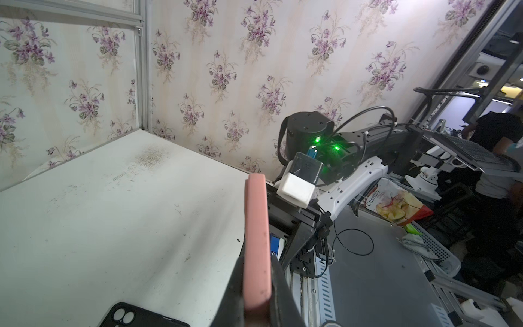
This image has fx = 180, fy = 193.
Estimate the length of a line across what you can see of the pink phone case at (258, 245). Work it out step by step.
Actual span ≈ 1.1 cm
Edges: (245, 245), (269, 245)
Span in pixels = 269 − 245 = 24 px
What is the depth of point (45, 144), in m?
0.537
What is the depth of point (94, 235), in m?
0.426
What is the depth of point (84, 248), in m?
0.401
